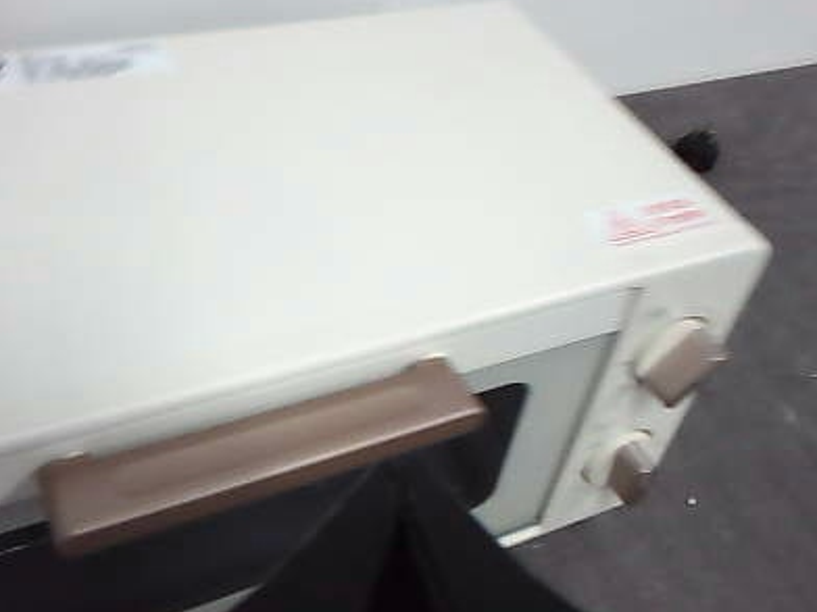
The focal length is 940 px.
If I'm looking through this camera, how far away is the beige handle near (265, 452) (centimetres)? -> Its depth is about 28.4cm.
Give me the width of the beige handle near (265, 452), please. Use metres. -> About 0.026m across.
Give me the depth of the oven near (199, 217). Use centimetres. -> About 33.5cm from the camera.
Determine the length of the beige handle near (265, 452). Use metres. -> around 0.133m
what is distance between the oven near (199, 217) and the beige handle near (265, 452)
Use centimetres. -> approx 9.6cm
